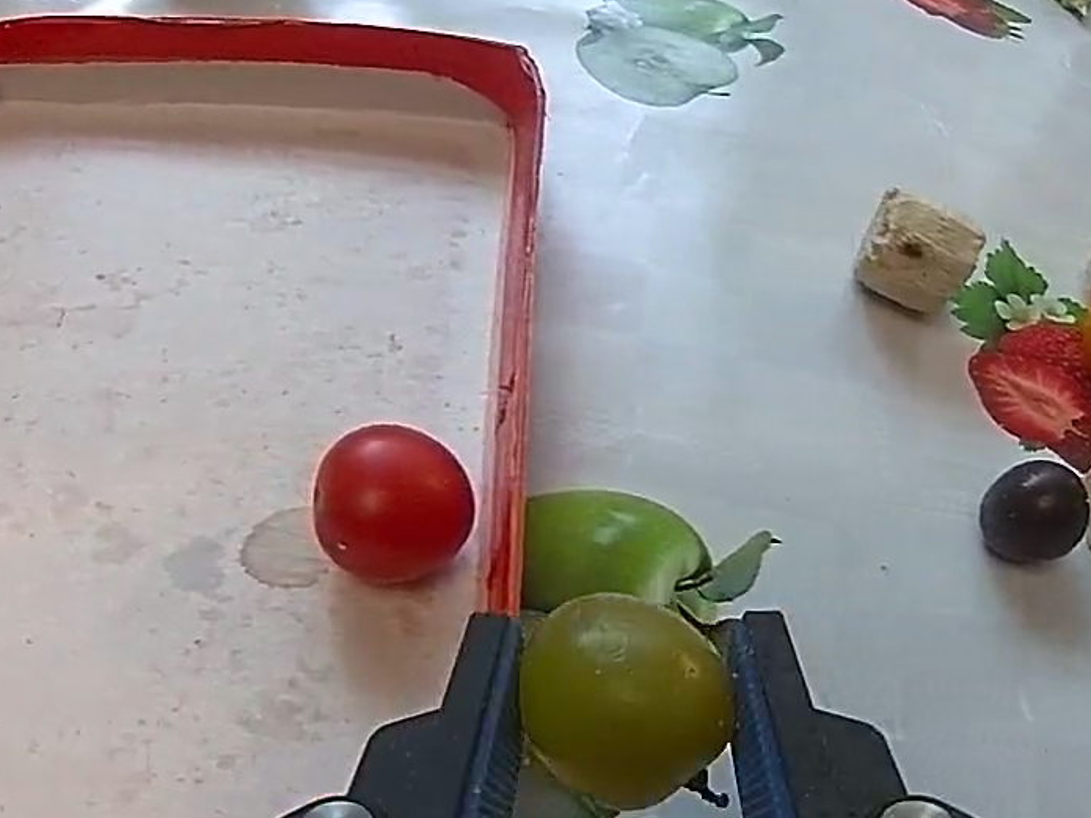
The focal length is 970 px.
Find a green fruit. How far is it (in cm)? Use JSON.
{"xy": [622, 690], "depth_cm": 10.9}
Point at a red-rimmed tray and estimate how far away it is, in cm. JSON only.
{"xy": [3, 434], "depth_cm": 19.9}
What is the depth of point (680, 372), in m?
0.252
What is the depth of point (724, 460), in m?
0.236
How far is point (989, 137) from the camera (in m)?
0.355
